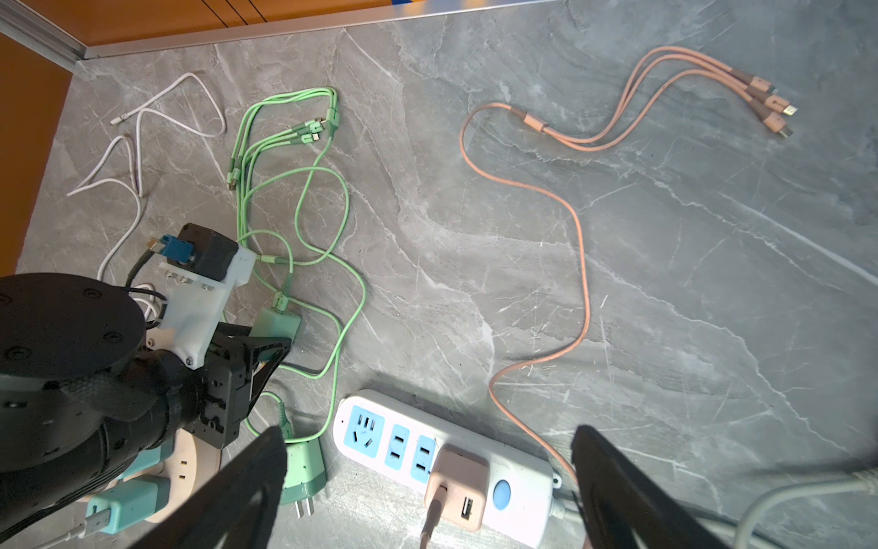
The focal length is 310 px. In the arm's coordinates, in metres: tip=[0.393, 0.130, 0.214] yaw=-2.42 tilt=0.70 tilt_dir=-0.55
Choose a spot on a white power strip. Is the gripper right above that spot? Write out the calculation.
White power strip: pixel (391, 437)
Where the gripper would land: (484, 370)
Offset right in the picture ≈ -0.080 m
Offset up in the picture ≈ -0.053 m
Picture right, in the arm's axes = (cos(yaw), sin(yaw)) = (cos(-2.42), sin(-2.42)) = (-0.751, -0.661)
Picture up, in the arm's axes = (-sin(yaw), cos(yaw)) = (0.661, -0.751)
Move = offset right × picture right + offset up × picture up = -0.080 × (-0.751, -0.661) + (-0.053) × (0.661, -0.751) = (0.025, 0.093) m
New position = tip + move = (0.393, 0.130) + (0.025, 0.093) = (0.418, 0.223) m
Distance to move = √(0.025² + 0.093²) = 0.096 m
Lined up (within 0.02 m)? 0.096 ≥ 0.02, so no
